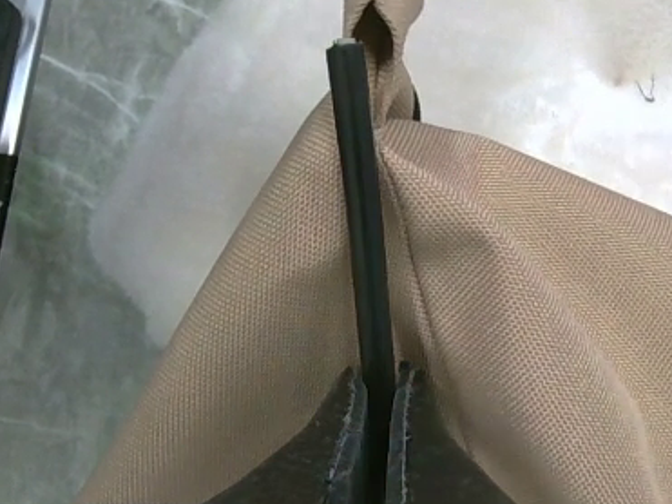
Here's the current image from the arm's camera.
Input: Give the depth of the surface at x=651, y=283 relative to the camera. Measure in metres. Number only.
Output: 0.128
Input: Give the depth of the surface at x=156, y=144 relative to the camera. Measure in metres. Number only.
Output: 0.274
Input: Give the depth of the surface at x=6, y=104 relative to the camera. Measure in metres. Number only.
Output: 0.391
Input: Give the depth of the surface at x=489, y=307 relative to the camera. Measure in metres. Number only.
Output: 0.123
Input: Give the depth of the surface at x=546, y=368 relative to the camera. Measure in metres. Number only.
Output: 0.121
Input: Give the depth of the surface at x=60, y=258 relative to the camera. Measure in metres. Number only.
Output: 0.373
